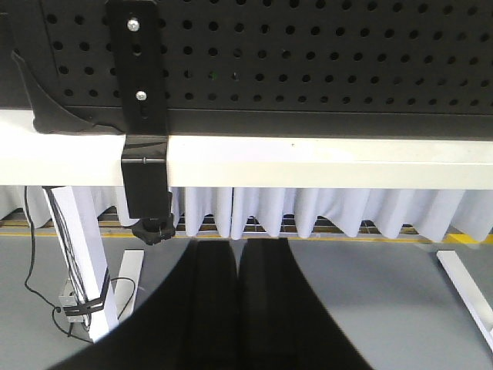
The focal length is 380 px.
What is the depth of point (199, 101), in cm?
26.6
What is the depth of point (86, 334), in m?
1.038
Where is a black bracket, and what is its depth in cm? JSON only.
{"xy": [132, 19], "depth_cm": 22.3}
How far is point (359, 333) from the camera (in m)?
1.089
